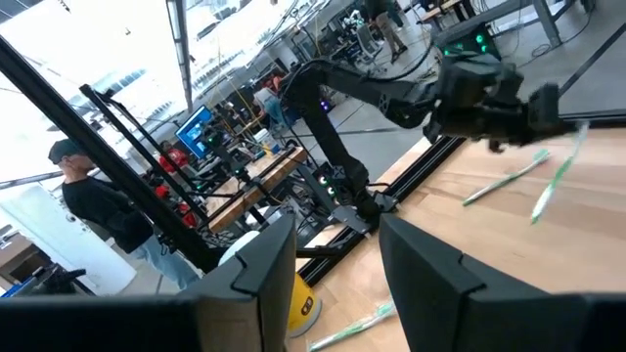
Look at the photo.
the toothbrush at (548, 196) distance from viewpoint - 0.535m
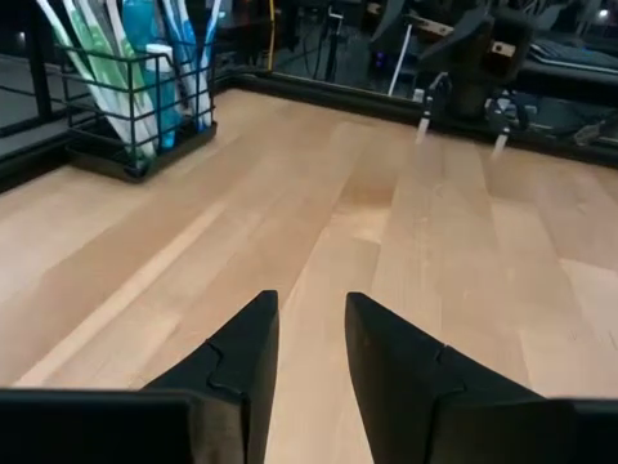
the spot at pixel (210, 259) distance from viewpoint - 0.277m
